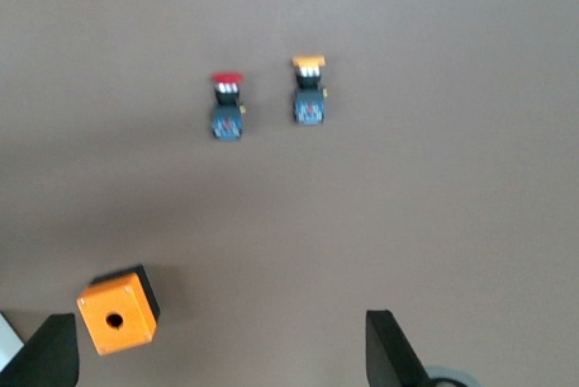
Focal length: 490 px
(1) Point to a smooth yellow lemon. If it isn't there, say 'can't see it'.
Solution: can't see it
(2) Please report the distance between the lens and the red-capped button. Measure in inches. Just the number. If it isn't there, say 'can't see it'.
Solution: 23.6
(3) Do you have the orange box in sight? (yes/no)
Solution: Yes.
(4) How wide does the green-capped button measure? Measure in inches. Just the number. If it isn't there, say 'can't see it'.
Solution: can't see it
